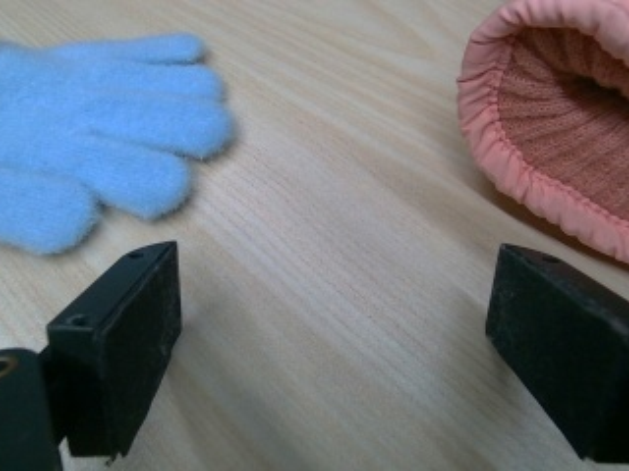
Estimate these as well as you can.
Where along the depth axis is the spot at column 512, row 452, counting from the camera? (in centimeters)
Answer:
9.3 centimetres
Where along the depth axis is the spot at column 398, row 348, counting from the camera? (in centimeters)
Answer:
10.3 centimetres
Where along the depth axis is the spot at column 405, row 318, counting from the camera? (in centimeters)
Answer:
10.6 centimetres
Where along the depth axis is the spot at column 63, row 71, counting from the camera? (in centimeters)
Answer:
12.8 centimetres
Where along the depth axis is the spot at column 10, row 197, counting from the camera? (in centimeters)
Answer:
10.8 centimetres
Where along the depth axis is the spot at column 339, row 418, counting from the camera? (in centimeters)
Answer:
9.4 centimetres
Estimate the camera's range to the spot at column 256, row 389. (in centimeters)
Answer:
9.6 centimetres
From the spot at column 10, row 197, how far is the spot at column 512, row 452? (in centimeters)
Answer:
13.5 centimetres
